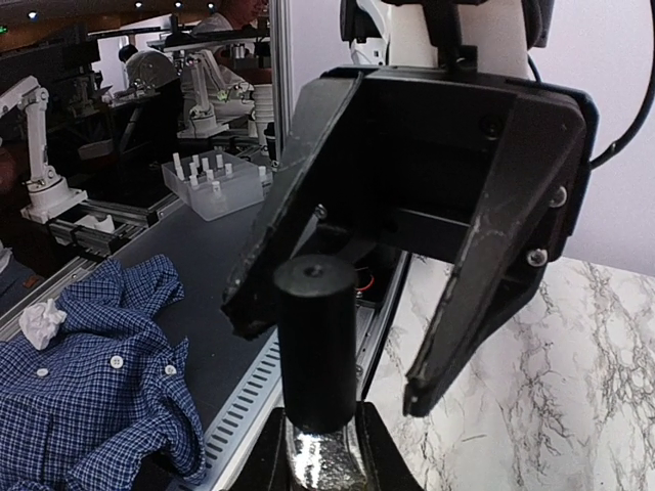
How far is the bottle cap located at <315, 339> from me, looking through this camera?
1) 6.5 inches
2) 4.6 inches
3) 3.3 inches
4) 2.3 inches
4)

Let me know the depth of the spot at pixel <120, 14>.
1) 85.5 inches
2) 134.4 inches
2)

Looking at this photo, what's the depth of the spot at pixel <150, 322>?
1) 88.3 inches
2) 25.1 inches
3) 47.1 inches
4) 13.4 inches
4)

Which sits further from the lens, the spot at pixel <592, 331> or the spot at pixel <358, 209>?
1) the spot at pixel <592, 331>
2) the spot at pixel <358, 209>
1)

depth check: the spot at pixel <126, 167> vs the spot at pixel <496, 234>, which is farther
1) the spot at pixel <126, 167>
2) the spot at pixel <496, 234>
1)

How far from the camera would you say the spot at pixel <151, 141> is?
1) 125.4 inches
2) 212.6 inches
1)

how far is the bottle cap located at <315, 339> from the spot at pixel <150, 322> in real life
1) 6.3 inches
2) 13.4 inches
2)

